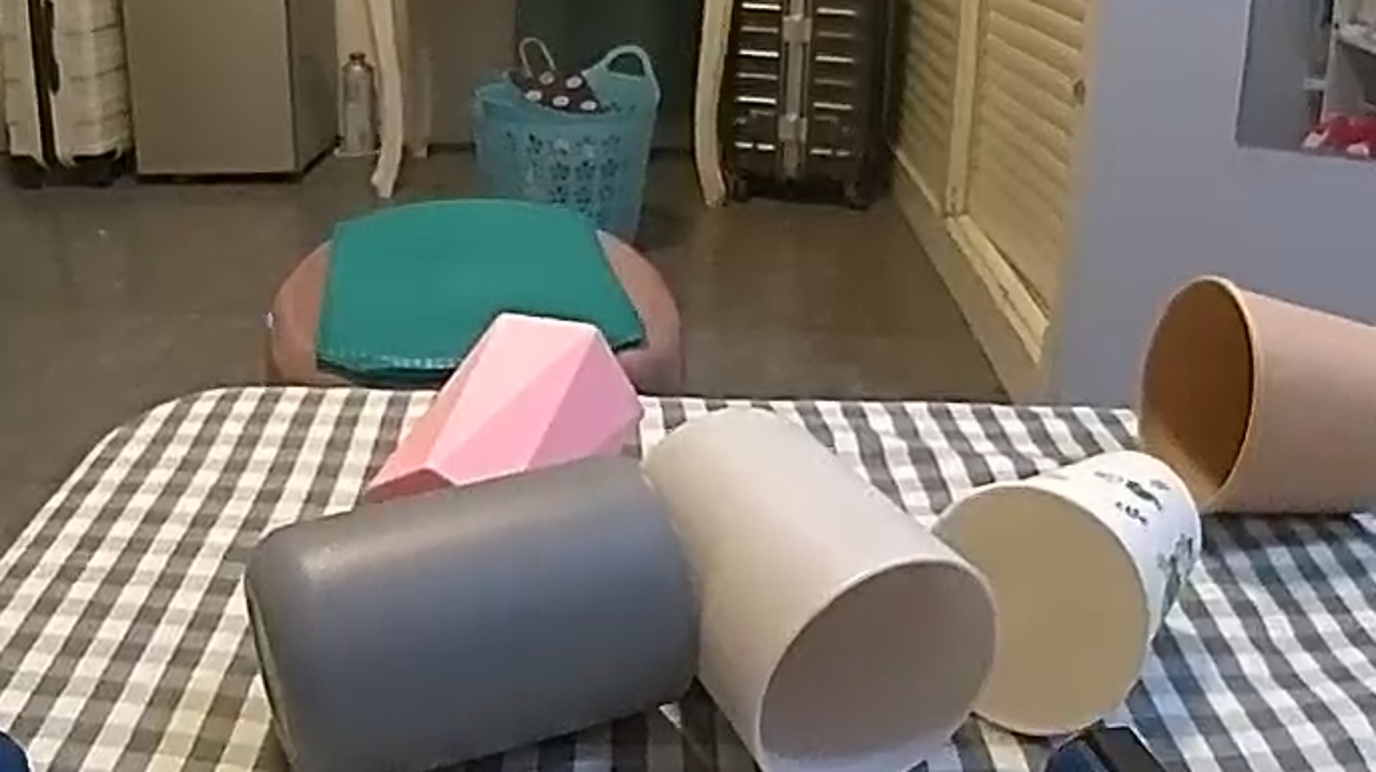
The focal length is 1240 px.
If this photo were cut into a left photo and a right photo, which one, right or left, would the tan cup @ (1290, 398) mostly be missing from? Left
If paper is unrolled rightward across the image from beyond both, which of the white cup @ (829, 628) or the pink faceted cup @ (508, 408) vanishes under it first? The pink faceted cup
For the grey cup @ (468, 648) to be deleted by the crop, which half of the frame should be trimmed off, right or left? Left
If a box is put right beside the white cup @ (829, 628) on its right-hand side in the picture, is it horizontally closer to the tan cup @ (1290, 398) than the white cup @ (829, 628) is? Yes
